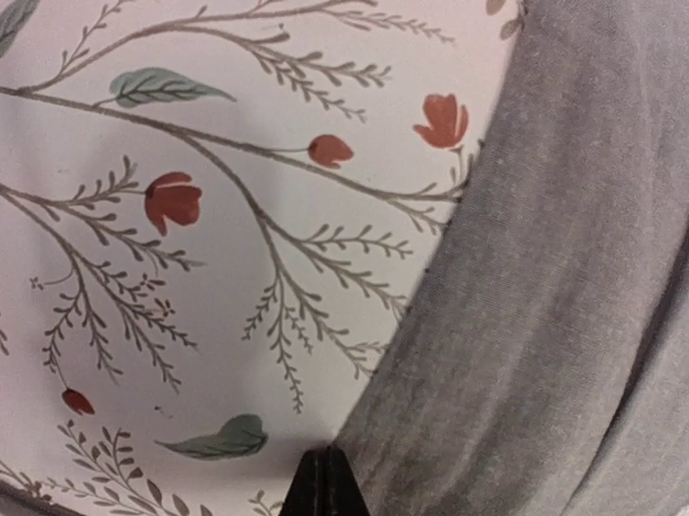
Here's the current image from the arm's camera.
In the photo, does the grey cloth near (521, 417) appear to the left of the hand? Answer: No.
